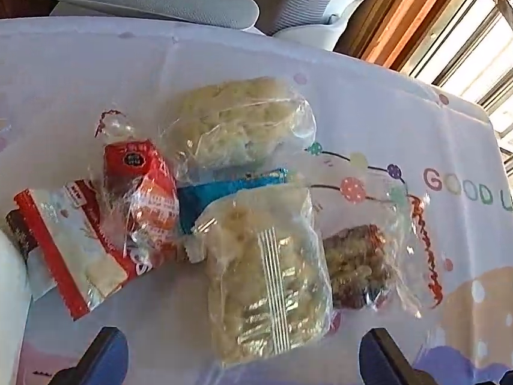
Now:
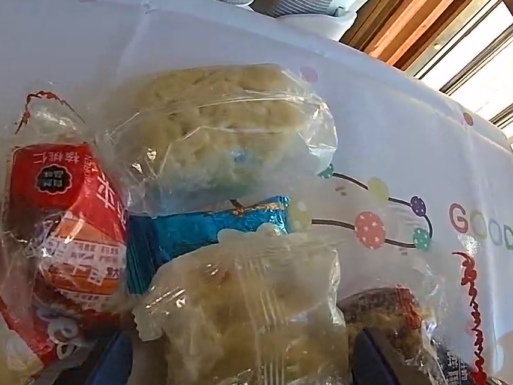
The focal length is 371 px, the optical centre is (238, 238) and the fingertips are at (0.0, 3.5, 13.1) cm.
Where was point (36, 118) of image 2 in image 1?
[111, 127]
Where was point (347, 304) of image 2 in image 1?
[331, 236]
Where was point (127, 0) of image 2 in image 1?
[155, 34]
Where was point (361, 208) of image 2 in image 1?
[345, 175]
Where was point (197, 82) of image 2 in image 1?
[216, 95]
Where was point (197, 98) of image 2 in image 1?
[217, 105]
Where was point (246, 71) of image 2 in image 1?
[250, 84]
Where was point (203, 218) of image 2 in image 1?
[227, 184]
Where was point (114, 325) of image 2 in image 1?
[172, 253]
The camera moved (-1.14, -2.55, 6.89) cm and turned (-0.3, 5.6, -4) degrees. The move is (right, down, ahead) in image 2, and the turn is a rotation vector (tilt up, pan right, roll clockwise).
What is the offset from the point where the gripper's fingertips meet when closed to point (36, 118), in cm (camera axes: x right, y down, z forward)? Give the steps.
Same point in image 1: (111, 127)
Lens distortion: too large to triangulate
Depth by eye ≈ 11.1 cm
Right of the camera ≈ -7.1 cm
Down from the camera ≈ -4.2 cm
From the fingertips = (right, down, depth) - fingertips = (-7.1, -4.2, 11.1) - (0.0, 3.5, 13.1) = (-7.1, -7.7, -2.0) cm
Between the fingers? no
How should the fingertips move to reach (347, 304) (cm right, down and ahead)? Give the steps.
Same point in image 1: (331, 236)
Lens distortion: small
Without the rotation = (331, 236) rotated by (0.3, -5.6, 4) degrees = (293, 239)
Shift in y = 239 - 304 = -65 px
Pixels from centre = 239 - 238 = 1 px
Depth = (focal length · move down - pixels from centre · move ahead) / shift = (371 · (-2.55) - 1 · 6.89) / (-65) = (-946.05 - 6.89) / (-65) = -952.94 / (-65) = 14.7 cm
Right of the camera ≈ 4.5 cm
Down from the camera ≈ 2.7 cm
From the fingertips = (right, down, depth) - fingertips = (4.5, 2.7, 14.7) - (0.0, 3.5, 13.1) = (4.5, -0.8, 1.6) cm
Between the fingers? no
